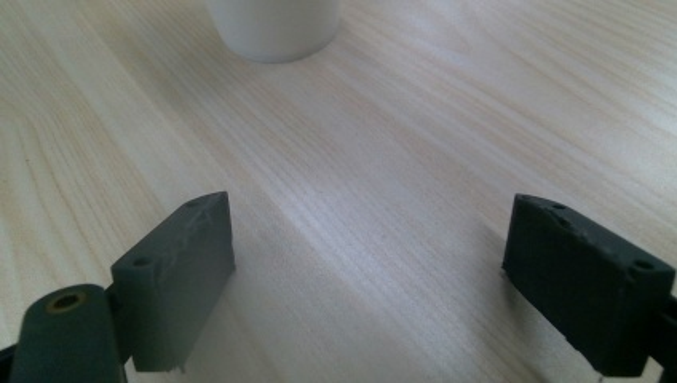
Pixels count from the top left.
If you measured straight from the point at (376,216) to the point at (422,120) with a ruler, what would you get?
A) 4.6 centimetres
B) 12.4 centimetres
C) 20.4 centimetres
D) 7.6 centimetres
A) 4.6 centimetres

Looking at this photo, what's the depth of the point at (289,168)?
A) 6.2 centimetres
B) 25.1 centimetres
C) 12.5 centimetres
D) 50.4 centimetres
C) 12.5 centimetres

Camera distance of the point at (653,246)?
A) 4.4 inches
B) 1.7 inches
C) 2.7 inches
A) 4.4 inches

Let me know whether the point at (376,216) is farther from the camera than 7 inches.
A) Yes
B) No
B) No

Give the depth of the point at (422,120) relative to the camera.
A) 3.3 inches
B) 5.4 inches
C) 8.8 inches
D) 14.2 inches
B) 5.4 inches

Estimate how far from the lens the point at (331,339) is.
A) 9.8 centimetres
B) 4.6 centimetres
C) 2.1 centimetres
A) 9.8 centimetres

